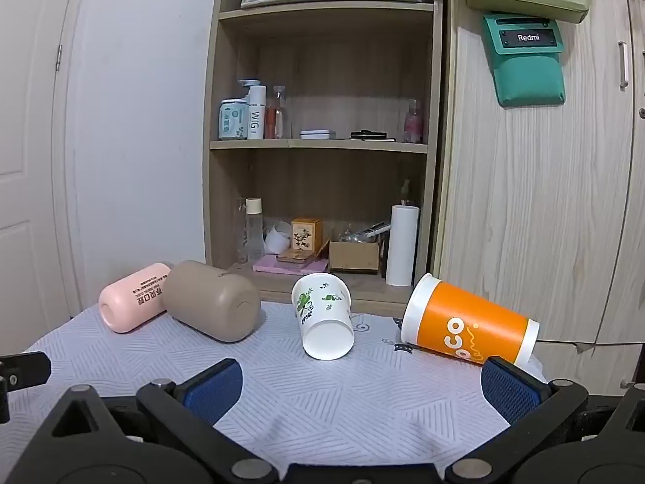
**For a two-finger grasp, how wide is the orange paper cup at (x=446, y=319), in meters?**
0.066

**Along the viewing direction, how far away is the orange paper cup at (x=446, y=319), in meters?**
0.367

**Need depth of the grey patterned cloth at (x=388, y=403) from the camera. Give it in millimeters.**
317

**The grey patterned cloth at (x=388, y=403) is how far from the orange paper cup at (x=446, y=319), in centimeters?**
10.5

